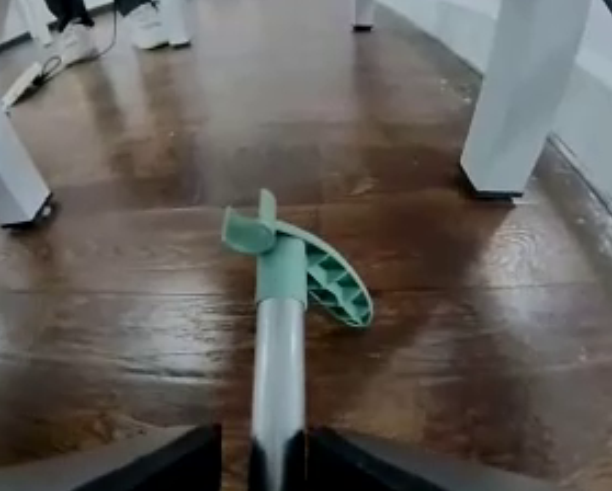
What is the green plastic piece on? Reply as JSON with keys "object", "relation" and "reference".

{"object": "green plastic piece", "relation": "on", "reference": "end of the silver pole"}

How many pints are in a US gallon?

Eight pints

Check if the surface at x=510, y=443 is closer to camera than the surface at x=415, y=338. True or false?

true

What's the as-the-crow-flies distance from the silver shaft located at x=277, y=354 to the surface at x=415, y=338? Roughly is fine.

12 cm

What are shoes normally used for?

Protecting feet when walking

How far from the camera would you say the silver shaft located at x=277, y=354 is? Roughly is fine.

10 cm

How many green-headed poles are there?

There is one green-headed pole.

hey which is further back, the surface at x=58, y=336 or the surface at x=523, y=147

the surface at x=523, y=147

